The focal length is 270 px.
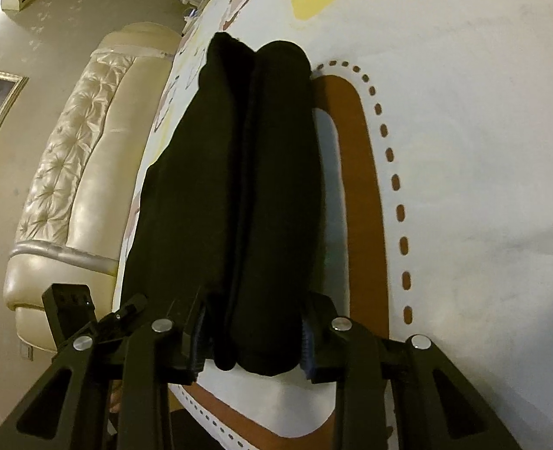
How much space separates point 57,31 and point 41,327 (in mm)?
2172

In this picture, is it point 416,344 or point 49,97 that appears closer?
point 416,344

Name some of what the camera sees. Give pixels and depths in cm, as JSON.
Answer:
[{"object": "pants", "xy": [244, 196], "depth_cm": 9.9}, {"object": "cream tufted headboard", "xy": [80, 170], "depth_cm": 98.1}]

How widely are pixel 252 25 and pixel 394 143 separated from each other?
0.317 metres

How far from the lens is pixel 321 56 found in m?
0.150

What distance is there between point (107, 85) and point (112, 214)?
0.808 m

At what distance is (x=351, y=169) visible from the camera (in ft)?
0.384

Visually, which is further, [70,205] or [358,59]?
[70,205]

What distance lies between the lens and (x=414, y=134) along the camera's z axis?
0.091 m

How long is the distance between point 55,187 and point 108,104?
540 millimetres

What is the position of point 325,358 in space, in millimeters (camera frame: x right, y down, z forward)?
(15, 38, 69)

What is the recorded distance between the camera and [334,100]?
0.440ft

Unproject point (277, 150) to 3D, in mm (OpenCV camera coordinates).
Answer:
(1, -28, 100)

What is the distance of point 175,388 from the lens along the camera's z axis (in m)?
0.241

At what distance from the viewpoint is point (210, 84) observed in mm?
122

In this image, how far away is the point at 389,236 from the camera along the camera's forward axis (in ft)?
0.311

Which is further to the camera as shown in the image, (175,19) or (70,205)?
(175,19)

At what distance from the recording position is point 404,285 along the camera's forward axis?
0.085 m
